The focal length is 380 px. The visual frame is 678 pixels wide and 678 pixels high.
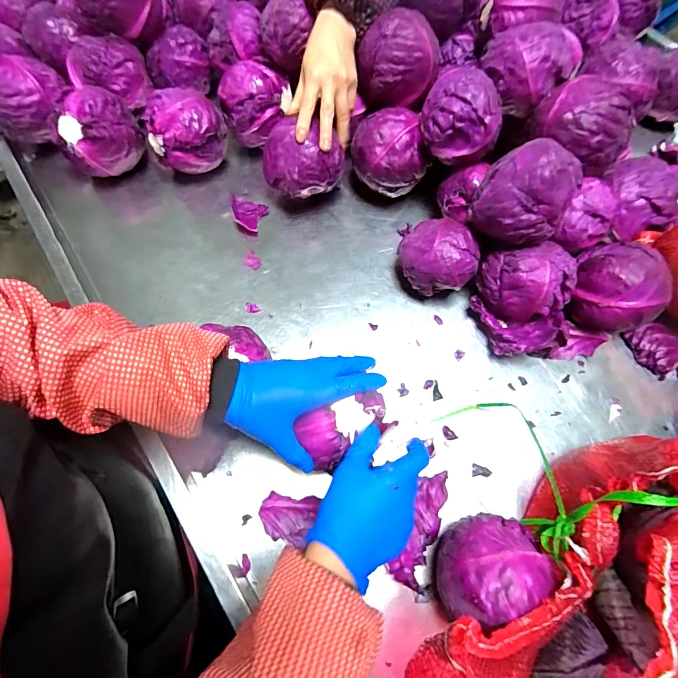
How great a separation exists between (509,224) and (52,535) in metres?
0.466

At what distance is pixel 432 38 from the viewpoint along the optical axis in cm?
48.6

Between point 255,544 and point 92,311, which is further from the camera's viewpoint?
point 255,544

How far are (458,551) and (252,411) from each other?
0.752 ft

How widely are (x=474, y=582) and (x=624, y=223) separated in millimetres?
477

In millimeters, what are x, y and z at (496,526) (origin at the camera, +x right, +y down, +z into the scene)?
(152, 181, 368)

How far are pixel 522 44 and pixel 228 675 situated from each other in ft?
2.229

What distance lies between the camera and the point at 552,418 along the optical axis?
47.8 centimetres

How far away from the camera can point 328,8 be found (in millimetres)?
484

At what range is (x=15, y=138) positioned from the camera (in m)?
0.598

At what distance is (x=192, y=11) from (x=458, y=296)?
0.647 meters

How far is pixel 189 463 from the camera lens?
455 millimetres

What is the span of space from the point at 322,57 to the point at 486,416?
502 mm

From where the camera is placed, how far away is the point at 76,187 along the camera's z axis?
0.646 meters

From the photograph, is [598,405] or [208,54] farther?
[208,54]

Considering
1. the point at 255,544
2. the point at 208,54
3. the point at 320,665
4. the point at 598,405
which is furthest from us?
the point at 208,54

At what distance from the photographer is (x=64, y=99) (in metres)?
0.530

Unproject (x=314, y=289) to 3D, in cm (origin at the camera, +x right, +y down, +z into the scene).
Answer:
(-3.6, -7.2, 55.3)

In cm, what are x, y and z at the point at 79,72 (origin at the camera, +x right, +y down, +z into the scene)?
(-39.6, -40.7, 58.5)

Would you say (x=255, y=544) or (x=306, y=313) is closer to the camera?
(x=255, y=544)

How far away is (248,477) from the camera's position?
46.8 cm

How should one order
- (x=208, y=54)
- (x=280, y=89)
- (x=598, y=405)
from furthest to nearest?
(x=208, y=54) → (x=280, y=89) → (x=598, y=405)

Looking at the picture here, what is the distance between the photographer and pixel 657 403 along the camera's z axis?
48.0 cm
